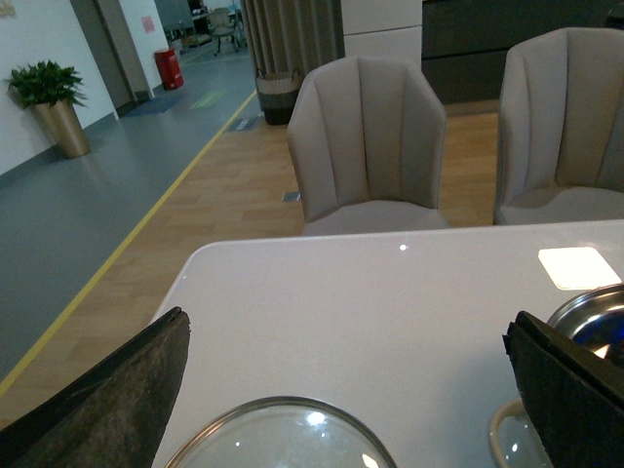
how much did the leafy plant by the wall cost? i can't tell what the plant cost from a photo.
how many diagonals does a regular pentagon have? a regular pentagon has five diagonals.
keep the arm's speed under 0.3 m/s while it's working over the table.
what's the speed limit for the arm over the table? 0.3 m/s
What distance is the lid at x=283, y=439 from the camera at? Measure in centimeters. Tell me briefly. Close to 38.8 centimetres.
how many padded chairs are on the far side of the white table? there are two padded chairs there.
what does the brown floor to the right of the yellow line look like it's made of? wood or wood-look planks
